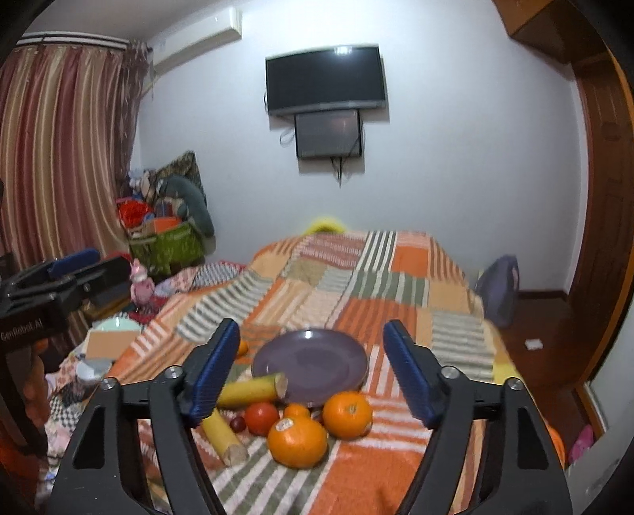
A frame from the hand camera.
Q1. What's the 3D distance point x=277, y=470 to point x=128, y=232 in cm? Digits only.
A1. 186.0

Q2. In this picture, how far from the camera is point x=347, y=191 in cm? Digits only.
A2. 147.1

Q3. How far off is point x=128, y=232 from whoever took this picture in cm? Digits only.
A3. 143.9

Q4. how far point x=326, y=220 from point x=212, y=431
[cm] Digits only.
A4. 144.5

Q5. Can you tell me which is farther away, point x=495, y=187 or point x=212, y=431?
A5. point x=495, y=187

Q6. Point x=326, y=220 is further than point x=277, y=470 by how much in cm? Digits only.
A6. 137.5

Q7. In the actual world, point x=495, y=187 is how far from point x=290, y=304 in cm? Digits only.
A7. 150.7

Q8. Quick one: depth of point x=290, y=304 in cm? Digits only.
A8. 56.2

